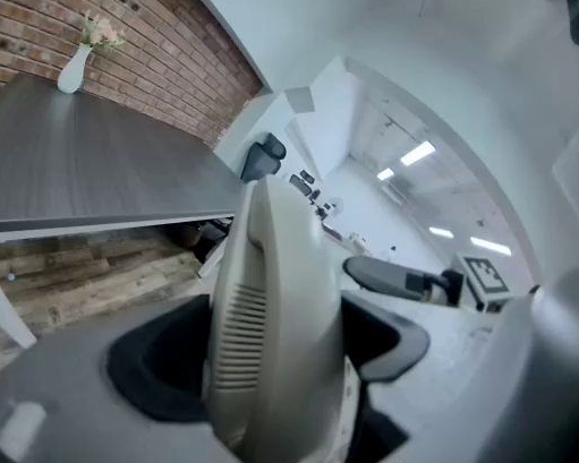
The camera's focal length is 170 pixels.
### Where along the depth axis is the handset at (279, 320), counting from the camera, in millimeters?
77mm

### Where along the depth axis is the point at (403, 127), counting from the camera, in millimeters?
2667mm

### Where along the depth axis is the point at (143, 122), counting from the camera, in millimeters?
581mm

